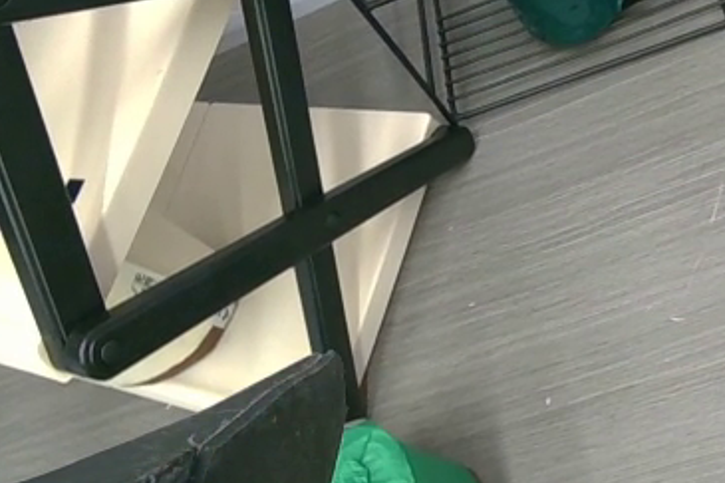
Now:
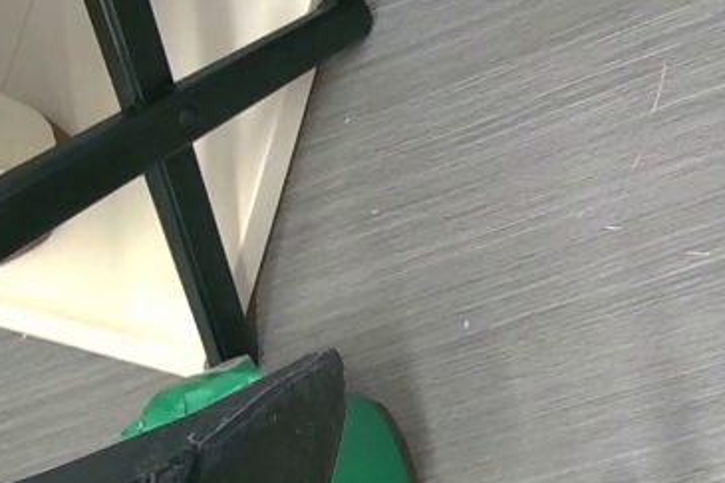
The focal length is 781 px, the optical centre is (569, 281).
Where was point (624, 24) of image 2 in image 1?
[687, 149]
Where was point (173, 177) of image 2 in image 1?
[317, 269]
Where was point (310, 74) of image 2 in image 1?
[422, 190]
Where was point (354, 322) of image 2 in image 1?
[451, 398]
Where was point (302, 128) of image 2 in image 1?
[413, 234]
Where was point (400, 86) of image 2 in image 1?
[496, 200]
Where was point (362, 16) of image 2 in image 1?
[467, 143]
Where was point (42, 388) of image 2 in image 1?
hidden
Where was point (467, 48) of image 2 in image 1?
[554, 169]
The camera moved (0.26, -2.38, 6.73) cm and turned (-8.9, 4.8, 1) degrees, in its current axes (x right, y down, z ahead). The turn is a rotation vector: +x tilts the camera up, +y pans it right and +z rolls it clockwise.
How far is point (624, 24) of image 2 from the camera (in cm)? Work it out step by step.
Match in image 1: (687, 149)
Lens distortion: small
Without the rotation = (687, 149) rotated by (8.9, -4.8, -1) degrees = (621, 20)
Shift in y = 20 − 24 = -4 px, too small to triangulate
Estimated depth ≈ 43.3 cm
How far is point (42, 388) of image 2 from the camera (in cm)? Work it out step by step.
Match in image 1: hidden, so can't triangulate
Estimated depth ≈ 49.1 cm
